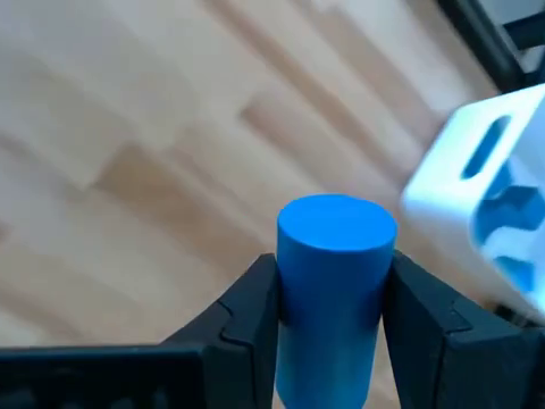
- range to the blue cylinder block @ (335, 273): 0.08 m
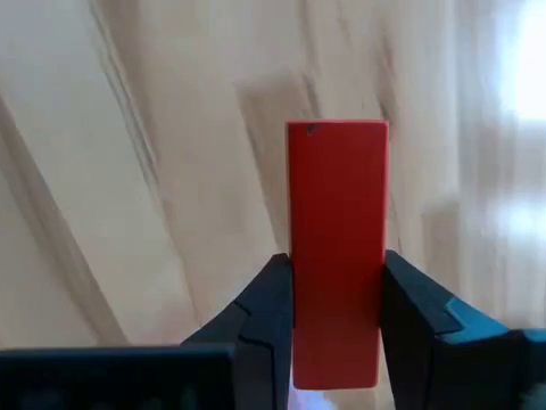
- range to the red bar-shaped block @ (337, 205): 0.09 m
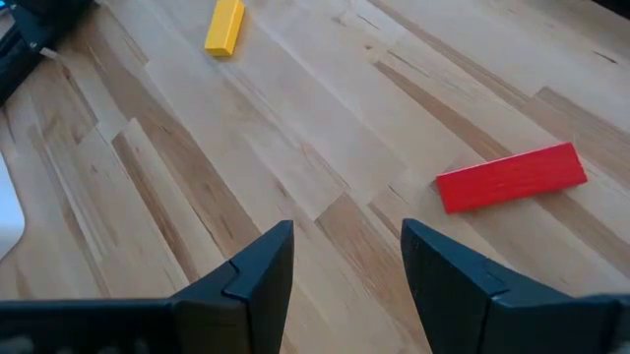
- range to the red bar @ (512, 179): 0.22 m
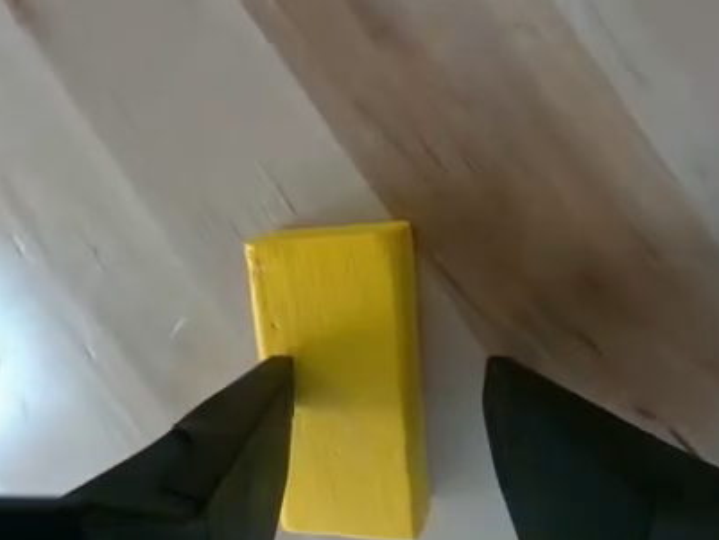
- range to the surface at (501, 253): 0.11 m
